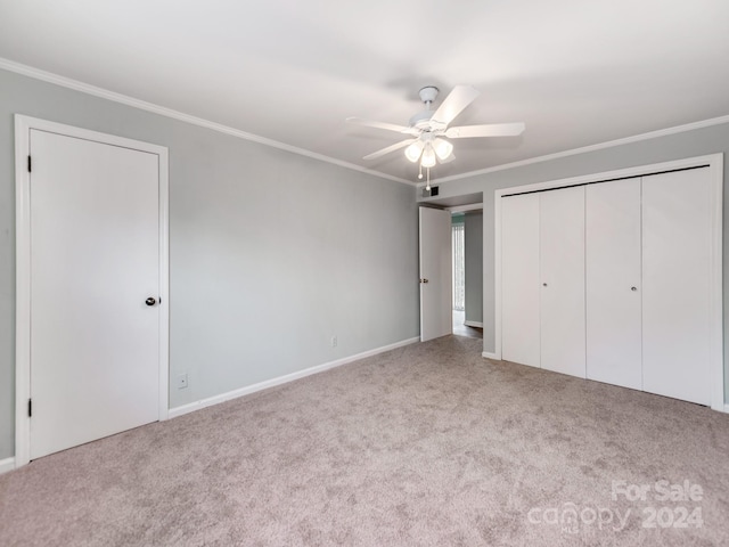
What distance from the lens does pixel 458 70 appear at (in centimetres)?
191

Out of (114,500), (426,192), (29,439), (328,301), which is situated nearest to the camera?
(114,500)

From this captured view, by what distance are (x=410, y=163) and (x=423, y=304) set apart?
2.00 m

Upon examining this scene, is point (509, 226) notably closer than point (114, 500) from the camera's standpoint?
No

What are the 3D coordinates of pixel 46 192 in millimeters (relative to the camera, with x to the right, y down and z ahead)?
(-1978, -506, 2018)

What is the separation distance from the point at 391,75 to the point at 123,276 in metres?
2.25

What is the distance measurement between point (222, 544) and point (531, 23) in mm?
2768

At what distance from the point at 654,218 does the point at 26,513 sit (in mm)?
4754

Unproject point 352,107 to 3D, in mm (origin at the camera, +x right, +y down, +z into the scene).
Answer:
(-87, -1212, 2375)

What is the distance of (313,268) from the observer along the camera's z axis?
3473 millimetres

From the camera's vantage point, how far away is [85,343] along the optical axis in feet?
7.09

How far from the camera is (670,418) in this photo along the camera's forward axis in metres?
2.48

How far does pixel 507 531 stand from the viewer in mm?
1474

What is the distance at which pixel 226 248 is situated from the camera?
2.81 m

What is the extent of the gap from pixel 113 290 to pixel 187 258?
20.9 inches

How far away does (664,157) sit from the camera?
286cm

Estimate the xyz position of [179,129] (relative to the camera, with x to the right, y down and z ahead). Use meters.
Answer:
(-1.45, -1.13, 2.55)

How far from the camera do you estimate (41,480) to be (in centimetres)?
182

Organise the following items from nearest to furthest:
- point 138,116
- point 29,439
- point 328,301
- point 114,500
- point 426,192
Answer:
point 114,500 < point 29,439 < point 138,116 < point 328,301 < point 426,192

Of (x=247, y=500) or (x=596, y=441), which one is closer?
(x=247, y=500)

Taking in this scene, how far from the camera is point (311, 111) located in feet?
8.04

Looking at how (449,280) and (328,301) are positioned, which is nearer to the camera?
(328,301)

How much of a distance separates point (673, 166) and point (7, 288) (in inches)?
196
